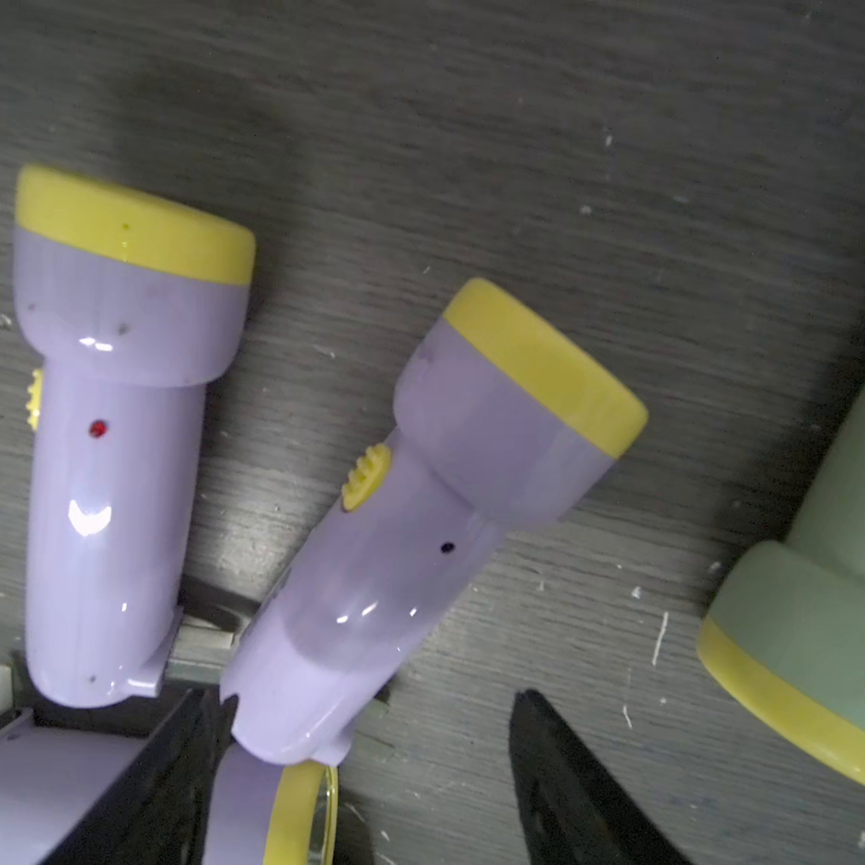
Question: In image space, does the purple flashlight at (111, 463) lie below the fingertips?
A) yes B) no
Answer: B

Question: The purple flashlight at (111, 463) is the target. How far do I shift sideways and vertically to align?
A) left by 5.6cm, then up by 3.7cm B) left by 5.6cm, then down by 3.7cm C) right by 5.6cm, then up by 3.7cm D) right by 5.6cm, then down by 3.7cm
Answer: A

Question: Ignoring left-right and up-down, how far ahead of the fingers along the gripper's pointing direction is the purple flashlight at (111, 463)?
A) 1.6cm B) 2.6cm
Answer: B

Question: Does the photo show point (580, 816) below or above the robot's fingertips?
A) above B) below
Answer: B

